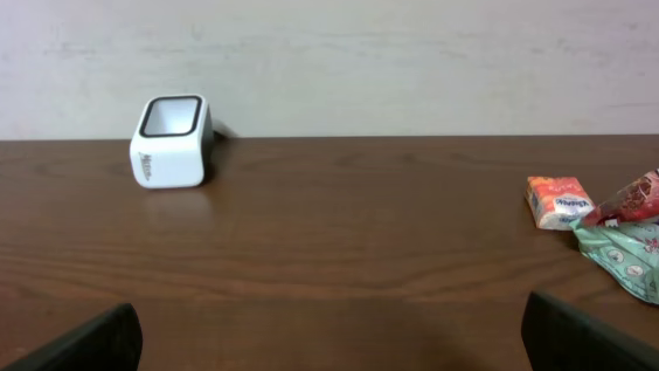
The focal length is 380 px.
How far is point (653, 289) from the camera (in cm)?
29.5
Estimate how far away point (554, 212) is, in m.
0.38
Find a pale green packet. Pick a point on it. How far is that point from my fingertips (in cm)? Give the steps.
Where the fingertips would meet: at (322, 333), depth ~ 9.5 cm
Pale green packet: at (650, 259), depth ~ 31.1 cm
Ahead = object depth - fingertip depth = 31.1 - 9.5 = 21.6 cm
Right of the fingertips ~ 27.1 cm
Down from the fingertips ~ 1.9 cm
Distance = sqrt(ahead**2 + right**2 + down**2) = sqrt(21.6**2 + 27.1**2 + 1.9**2) = 34.7 cm
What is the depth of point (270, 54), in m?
0.56
